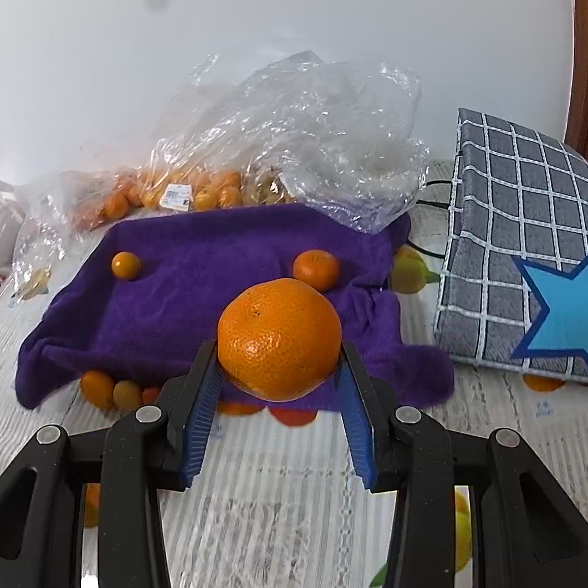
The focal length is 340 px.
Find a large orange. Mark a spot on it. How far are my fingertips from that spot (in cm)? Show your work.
Where the fingertips would meet: pixel (281, 356), depth ≈ 12.9 cm
Large orange: pixel (279, 344), depth ≈ 9.7 cm
Ahead = object depth - fingertip depth = 9.7 - 12.9 = -3.2 cm
Right of the fingertips ≈ -0.1 cm
Down from the fingertips ≈ -1.3 cm
Straight-line distance = √(ahead² + right² + down²) = √((-3.2)² + (-0.1)² + (-1.3)²) = 3.5 cm
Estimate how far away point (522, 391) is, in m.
0.193
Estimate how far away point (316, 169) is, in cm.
37.4
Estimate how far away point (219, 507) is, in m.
0.182
